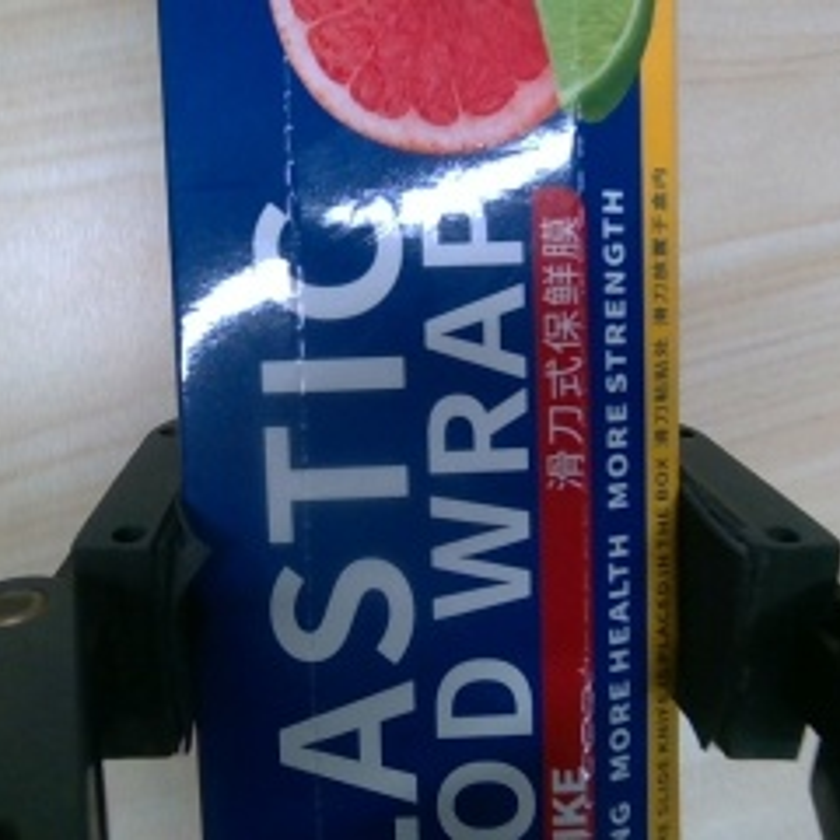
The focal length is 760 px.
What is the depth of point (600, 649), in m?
0.08
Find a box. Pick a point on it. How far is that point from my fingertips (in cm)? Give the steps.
Where the fingertips would meet: pixel (408, 470), depth: about 11.4 cm
Box: pixel (421, 166), depth: about 7.7 cm
Ahead = object depth - fingertip depth = 7.7 - 11.4 = -3.7 cm
Right of the fingertips: about -0.2 cm
Down from the fingertips: about -3.3 cm
Straight-line distance = sqrt(ahead^2 + right^2 + down^2) = sqrt((-3.7)^2 + (-0.2)^2 + (-3.3)^2) = 5.0 cm
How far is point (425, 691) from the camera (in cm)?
7.9
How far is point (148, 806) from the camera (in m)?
0.12
